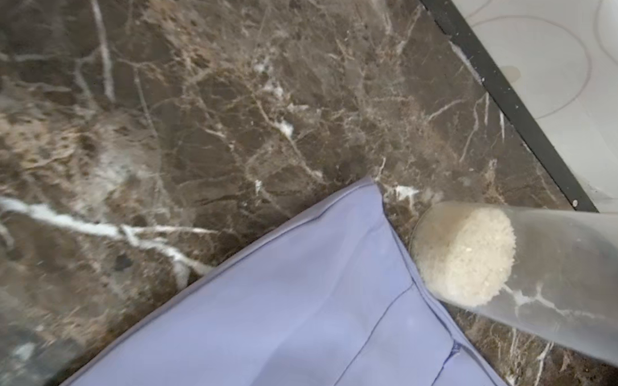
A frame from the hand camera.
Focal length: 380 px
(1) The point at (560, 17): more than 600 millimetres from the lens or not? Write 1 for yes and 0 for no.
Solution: 0
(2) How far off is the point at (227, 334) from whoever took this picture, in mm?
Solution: Around 196 millimetres.
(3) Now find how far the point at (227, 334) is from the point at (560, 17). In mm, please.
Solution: Around 285 millimetres.
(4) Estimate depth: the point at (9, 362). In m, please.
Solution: Around 0.151 metres.
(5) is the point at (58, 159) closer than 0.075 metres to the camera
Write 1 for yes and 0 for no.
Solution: 0
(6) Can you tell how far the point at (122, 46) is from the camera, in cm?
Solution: Around 17.2 centimetres.
